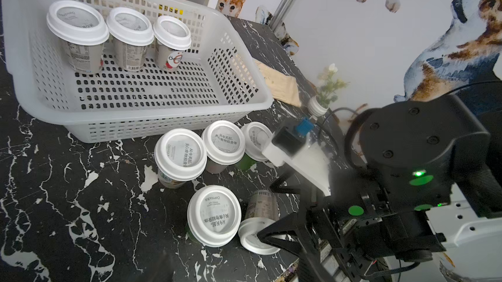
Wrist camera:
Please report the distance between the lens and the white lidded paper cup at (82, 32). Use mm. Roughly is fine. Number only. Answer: 273
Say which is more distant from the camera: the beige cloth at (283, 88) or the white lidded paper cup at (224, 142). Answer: beige cloth
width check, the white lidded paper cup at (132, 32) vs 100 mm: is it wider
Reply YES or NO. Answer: NO
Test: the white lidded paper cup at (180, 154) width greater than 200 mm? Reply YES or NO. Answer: NO
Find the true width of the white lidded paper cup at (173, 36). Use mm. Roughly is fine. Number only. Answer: 65
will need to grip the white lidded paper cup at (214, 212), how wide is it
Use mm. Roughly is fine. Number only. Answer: 69
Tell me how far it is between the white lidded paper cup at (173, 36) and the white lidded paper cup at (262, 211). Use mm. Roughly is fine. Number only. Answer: 324
